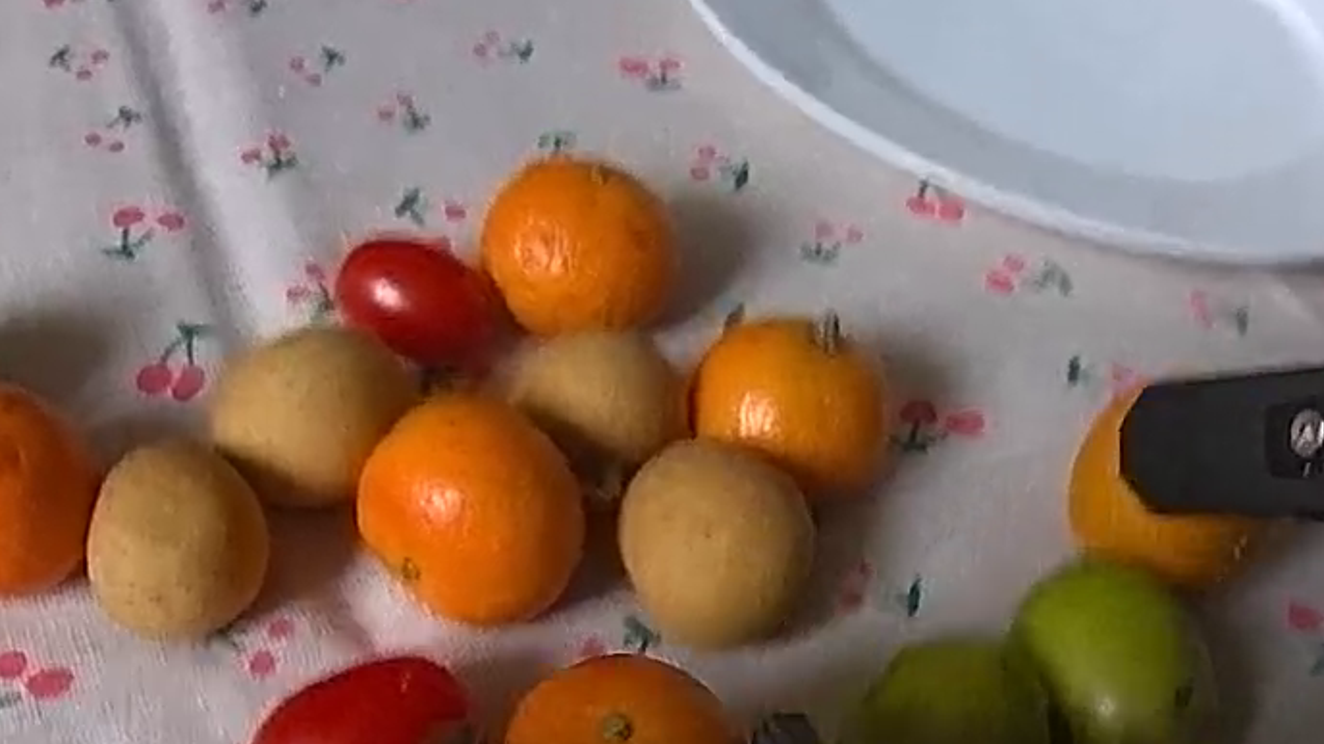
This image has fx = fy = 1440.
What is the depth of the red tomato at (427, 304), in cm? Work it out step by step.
True span ≈ 2.9 cm
Opposite edges: (347, 255), (493, 344)
Apparent span = sqrt((493 - 347)^2 + (344 - 255)^2) = 171 px
Distance from the camera = focal length * true span / apparent span = 1440 * 2.9 / 171 = 24.4 cm
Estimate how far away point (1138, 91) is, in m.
0.320
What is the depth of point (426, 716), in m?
0.180
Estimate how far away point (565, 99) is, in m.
0.300
